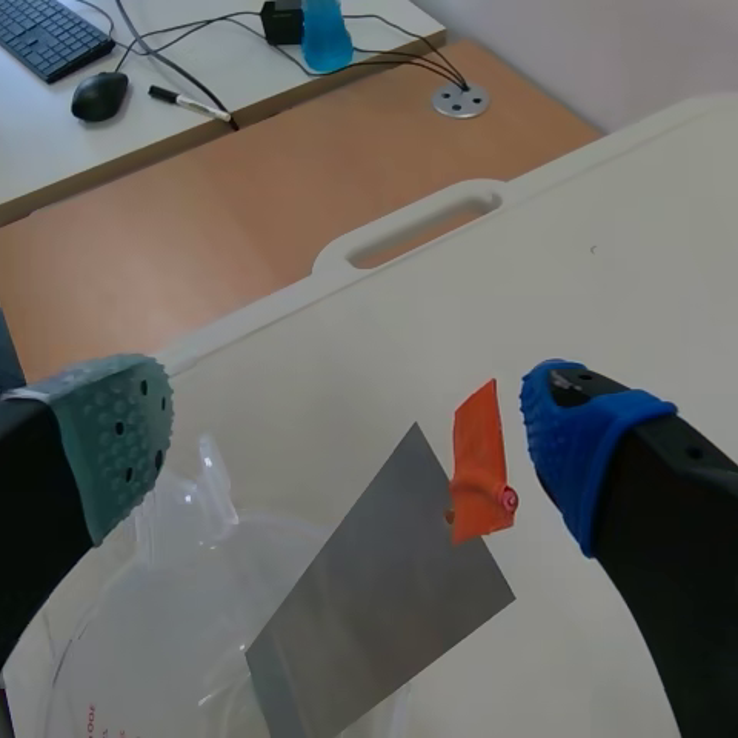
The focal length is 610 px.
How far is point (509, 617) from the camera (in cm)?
23.8
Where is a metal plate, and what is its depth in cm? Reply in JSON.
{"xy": [452, 100], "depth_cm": 77.4}
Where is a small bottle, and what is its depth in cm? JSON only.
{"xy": [326, 45], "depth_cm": 78.9}
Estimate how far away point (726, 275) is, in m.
0.324
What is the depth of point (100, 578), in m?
0.257
